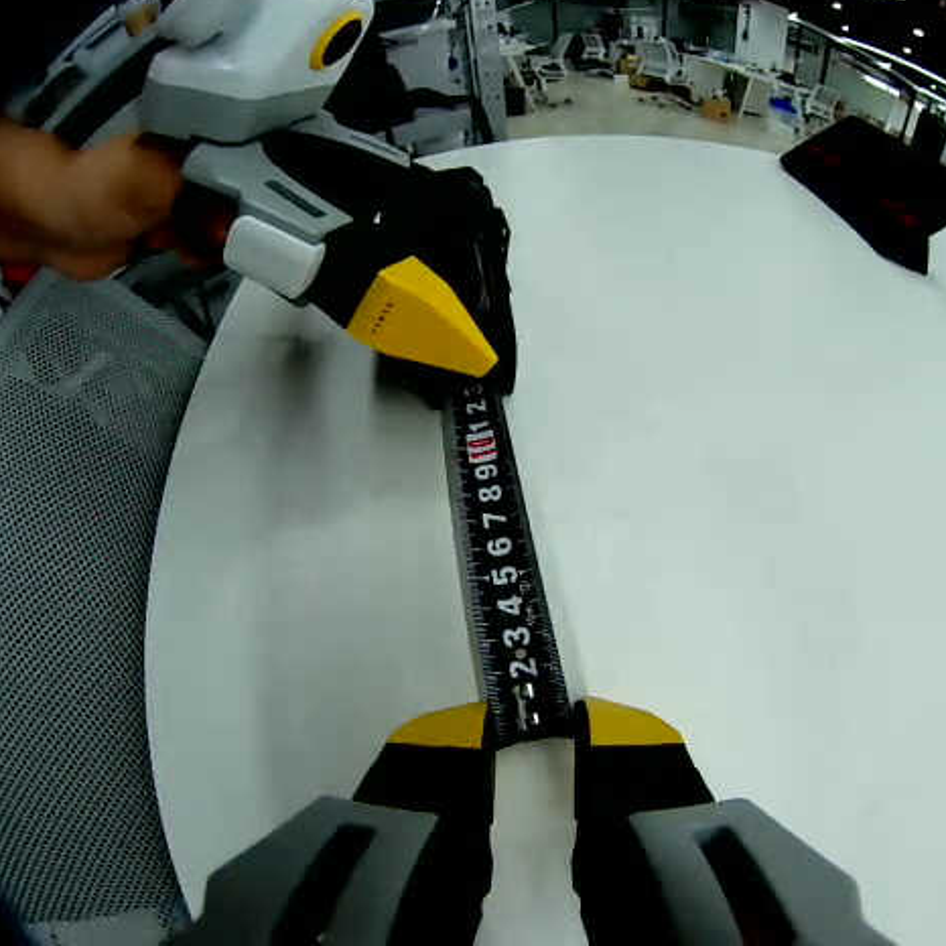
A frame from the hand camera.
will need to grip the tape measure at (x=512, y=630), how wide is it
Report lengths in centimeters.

2.1

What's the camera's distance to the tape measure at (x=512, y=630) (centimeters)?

11.4

